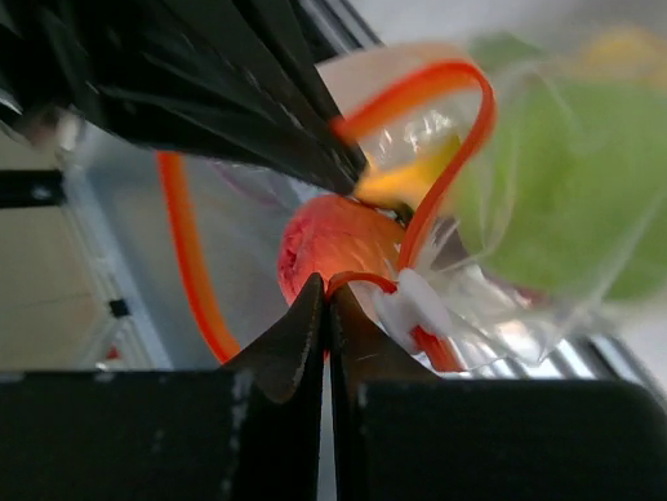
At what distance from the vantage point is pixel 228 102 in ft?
0.465

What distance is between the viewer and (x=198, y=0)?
0.116 m

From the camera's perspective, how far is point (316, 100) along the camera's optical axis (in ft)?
0.481

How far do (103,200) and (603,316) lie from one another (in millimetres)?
693

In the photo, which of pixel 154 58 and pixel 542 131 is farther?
pixel 542 131

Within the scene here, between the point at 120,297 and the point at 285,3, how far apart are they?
70.4 cm

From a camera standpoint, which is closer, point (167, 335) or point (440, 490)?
point (440, 490)

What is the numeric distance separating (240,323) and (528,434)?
549 millimetres

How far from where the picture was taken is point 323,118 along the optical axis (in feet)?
0.491

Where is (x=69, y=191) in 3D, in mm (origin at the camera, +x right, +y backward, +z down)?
(-440, -828, -98)

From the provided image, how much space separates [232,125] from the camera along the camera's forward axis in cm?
14.9

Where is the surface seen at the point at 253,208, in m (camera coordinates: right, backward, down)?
(-0.084, -0.528, -0.044)

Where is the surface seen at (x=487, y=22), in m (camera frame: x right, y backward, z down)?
(0.108, -0.351, -0.160)

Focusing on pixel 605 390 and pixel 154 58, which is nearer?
pixel 605 390

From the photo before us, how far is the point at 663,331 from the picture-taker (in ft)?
1.001

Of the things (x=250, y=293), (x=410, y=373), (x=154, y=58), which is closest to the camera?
(x=410, y=373)

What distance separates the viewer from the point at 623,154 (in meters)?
0.281

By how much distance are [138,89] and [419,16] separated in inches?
11.91

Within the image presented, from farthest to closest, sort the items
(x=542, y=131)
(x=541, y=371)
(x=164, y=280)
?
(x=164, y=280)
(x=541, y=371)
(x=542, y=131)

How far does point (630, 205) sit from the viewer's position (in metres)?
0.281

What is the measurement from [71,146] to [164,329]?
0.355 metres

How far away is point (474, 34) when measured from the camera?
35.8 cm
